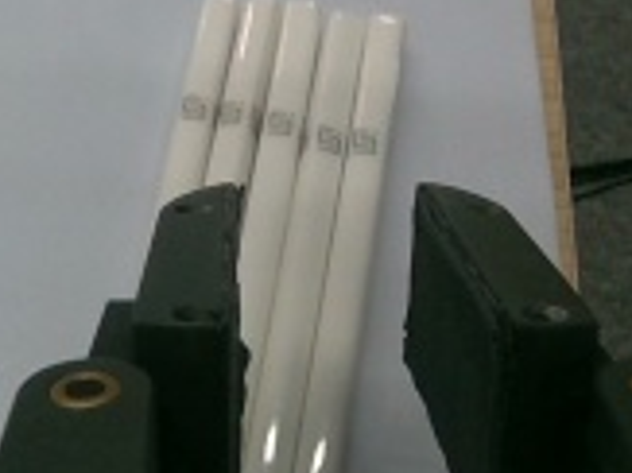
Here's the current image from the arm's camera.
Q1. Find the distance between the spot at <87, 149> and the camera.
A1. 15.4 centimeters.

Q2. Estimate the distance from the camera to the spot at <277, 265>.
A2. 13.8 centimeters.

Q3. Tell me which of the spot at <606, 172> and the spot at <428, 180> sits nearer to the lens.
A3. Pretty sure it's the spot at <428, 180>.

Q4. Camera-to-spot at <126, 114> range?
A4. I'd say 15.9 centimeters.

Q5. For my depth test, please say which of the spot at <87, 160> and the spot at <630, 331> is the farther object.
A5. The spot at <630, 331> is further.

